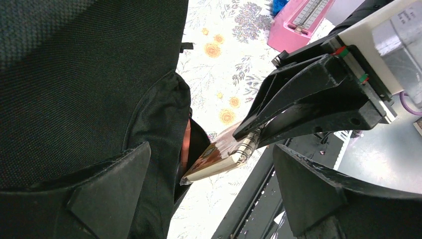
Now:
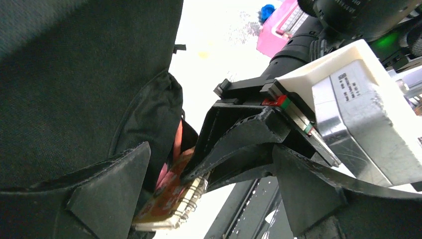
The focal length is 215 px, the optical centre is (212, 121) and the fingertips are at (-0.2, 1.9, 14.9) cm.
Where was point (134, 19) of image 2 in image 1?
[136, 22]
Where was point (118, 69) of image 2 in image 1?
[123, 73]
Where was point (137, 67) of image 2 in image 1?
[141, 70]
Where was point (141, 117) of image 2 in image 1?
[149, 118]
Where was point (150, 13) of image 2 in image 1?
[153, 15]
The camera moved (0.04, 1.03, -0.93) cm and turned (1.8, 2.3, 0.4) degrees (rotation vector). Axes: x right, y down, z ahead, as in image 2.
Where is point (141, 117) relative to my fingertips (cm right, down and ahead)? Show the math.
In image 1: (149, 118)
Lens distortion: small
Without the rotation = (149, 118) rotated by (-1.8, -2.3, -0.4) degrees = (140, 125)
Shift in y = 125 - 117 = 8 px, too small to triangulate
Depth by eye: about 24.5 cm
Right of the camera = (x - centre x) * depth / focal length = (141 - 212) * 24.5 / 215 = -8.1 cm
Down from the camera = (y - centre y) * depth / focal length = (117 - 121) * 24.5 / 215 = -0.5 cm
From the fingertips = (right, down, depth) - fingertips = (-8.1, -0.5, 24.5) - (-0.2, 1.9, 14.9) = (-7.9, -2.4, 9.6) cm
Between the fingers? no
